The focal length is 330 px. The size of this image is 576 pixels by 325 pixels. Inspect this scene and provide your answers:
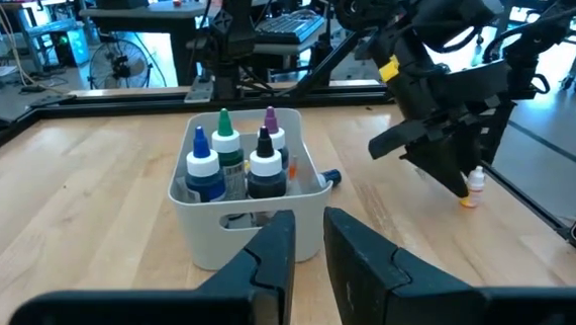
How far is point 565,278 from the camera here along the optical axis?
11.56 inches

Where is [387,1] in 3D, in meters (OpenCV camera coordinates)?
(0.108, -0.174, 0.356)

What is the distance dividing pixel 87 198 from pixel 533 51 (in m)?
0.815

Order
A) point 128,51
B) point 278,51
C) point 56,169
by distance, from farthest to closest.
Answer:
point 128,51 → point 278,51 → point 56,169

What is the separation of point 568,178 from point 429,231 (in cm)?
224.4

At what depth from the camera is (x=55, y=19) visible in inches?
147.27

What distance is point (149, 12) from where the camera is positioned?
38.72 inches

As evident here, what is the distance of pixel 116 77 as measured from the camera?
3032 mm

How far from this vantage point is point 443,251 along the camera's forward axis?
1.054ft

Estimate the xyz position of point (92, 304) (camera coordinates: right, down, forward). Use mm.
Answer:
(-22, 16, 35)

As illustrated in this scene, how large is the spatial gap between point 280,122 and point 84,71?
165.32 inches

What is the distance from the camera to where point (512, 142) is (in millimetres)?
2413

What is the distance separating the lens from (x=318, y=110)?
648 mm

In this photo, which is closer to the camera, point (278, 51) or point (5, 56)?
point (278, 51)

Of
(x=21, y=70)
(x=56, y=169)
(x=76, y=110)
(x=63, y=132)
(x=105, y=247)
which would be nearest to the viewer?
(x=105, y=247)

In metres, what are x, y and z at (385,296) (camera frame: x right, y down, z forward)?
(0.018, 0.025, 0.061)

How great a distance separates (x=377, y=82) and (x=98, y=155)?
2.026 ft

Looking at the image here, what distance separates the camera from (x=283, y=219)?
95 mm

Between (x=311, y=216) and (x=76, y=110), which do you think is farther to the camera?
(x=76, y=110)

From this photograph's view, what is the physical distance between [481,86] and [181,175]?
0.303m

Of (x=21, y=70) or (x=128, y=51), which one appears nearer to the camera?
(x=128, y=51)

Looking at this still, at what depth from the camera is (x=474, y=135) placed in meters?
0.376

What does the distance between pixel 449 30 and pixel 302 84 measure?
1.164 ft
